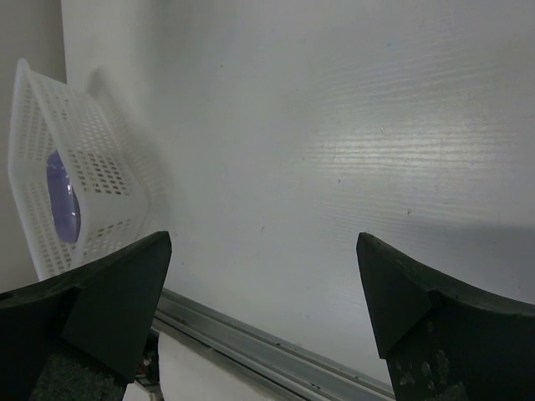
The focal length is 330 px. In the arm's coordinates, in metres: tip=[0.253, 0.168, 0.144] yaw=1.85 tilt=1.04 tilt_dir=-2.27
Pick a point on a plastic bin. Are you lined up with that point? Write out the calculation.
Plastic bin: pixel (54, 117)
Where the gripper would land if it went straight down: (387, 215)
Gap right in the image ≈ -0.423 m
Gap up in the image ≈ 0.109 m
Image right, in the arm's axes = (cos(yaw), sin(yaw)) = (cos(1.85), sin(1.85)) = (-0.276, 0.961)
Image up, in the arm's axes = (-sin(yaw), cos(yaw)) = (-0.961, -0.276)
Move = gap right × image right + gap up × image up = -0.423 × (-0.276, 0.961) + 0.109 × (-0.961, -0.276) = (0.012, -0.437) m
New position = tip + move = (0.253, 0.168) + (0.012, -0.437) = (0.265, -0.269) m
Length of the move = √(0.012² + (-0.437)²) = 0.437 m
Lined up (within 0.02 m)? 0.437 ≥ 0.02, so no
